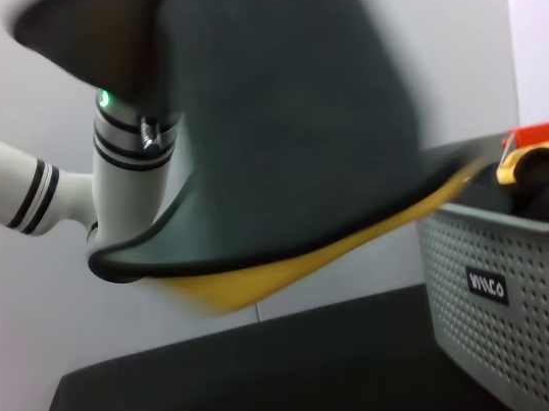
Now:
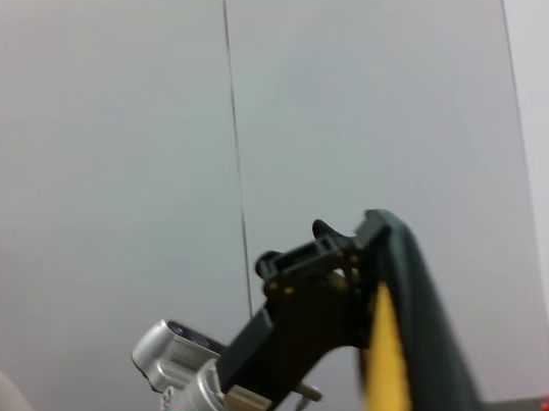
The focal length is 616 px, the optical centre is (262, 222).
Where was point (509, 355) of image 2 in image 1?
[473, 111]
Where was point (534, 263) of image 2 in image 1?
[501, 14]
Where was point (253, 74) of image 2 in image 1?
out of view
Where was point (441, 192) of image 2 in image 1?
out of view
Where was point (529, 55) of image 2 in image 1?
out of view
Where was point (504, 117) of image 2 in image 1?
out of view
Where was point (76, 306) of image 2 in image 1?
[33, 100]
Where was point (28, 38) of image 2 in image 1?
out of view
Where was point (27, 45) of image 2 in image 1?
out of view
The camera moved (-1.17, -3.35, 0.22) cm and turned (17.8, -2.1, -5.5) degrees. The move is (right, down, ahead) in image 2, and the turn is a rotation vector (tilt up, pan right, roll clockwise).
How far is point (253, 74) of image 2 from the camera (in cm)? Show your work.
Same point in image 1: out of view, so can't triangulate
Depth ≈ 72.7 cm
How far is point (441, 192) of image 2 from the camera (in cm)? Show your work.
Same point in image 1: out of view, so can't triangulate
Depth ≈ 76.2 cm
